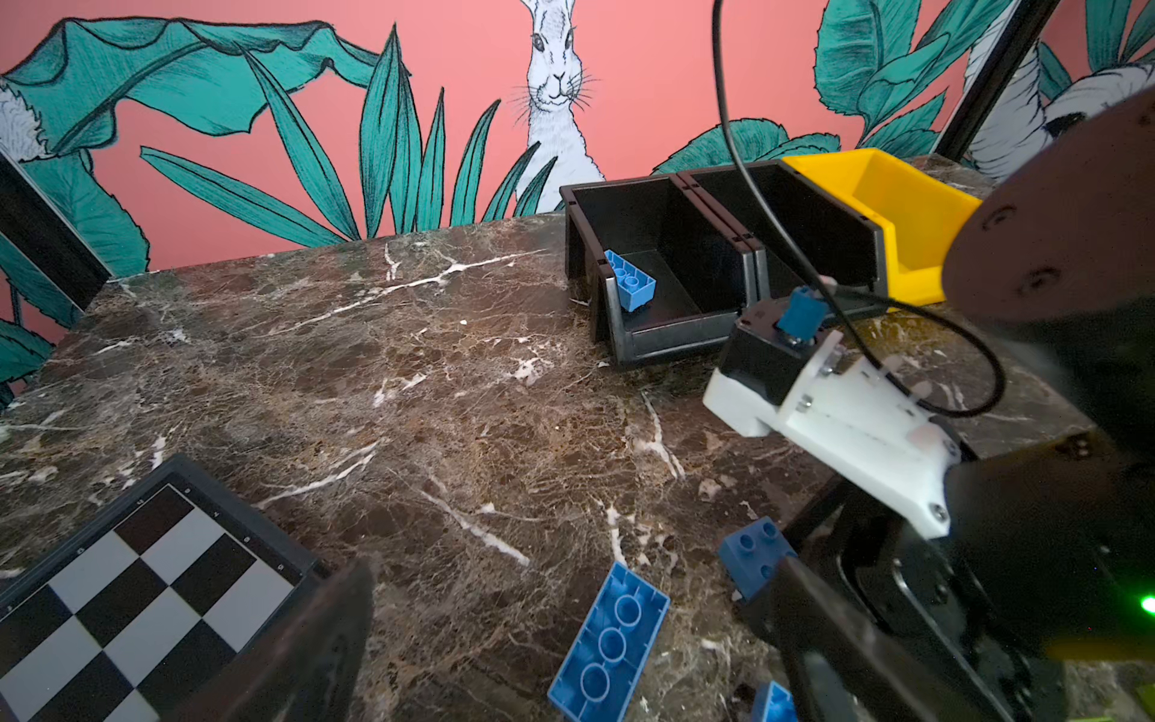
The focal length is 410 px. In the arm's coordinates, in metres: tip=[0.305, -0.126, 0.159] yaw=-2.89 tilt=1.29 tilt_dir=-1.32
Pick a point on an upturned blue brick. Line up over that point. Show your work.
Upturned blue brick: pixel (609, 644)
Where the gripper would land: (562, 696)
Offset right in the image: about 0.023 m
Offset up in the image: about 0.018 m
Image right, in the arm's axes = (cos(yaw), sin(yaw)) = (cos(-2.89), sin(-2.89)) = (-0.969, -0.249)
Image up, in the arm's axes = (-sin(yaw), cos(yaw)) = (0.249, -0.969)
Move = offset right * image right + offset up * image up = 0.023 * (-0.969, -0.249) + 0.018 * (0.249, -0.969) = (-0.018, -0.023) m
New position = tip + move = (0.305, -0.126) + (-0.018, -0.023) = (0.287, -0.149) m
Distance to move = sqrt((-0.018)^2 + (-0.023)^2) = 0.029 m
Lined up before moving (within 0.02 m)? 0.029 >= 0.02, so no
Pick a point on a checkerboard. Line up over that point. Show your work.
Checkerboard: pixel (143, 600)
Where the gripper would land: (562, 696)
Offset right in the image: about -0.198 m
Offset up in the image: about 0.033 m
Image right, in the arm's axes = (cos(yaw), sin(yaw)) = (cos(-2.89), sin(-2.89)) = (-0.969, -0.249)
Image up, in the arm's axes = (-sin(yaw), cos(yaw)) = (0.249, -0.969)
Move = offset right * image right + offset up * image up = -0.198 * (-0.969, -0.249) + 0.033 * (0.249, -0.969) = (0.200, 0.017) m
New position = tip + move = (0.305, -0.126) + (0.200, 0.017) = (0.505, -0.109) m
Distance to move = sqrt(0.200^2 + 0.017^2) = 0.201 m
Lined up before moving (within 0.02 m)? 0.201 >= 0.02, so no
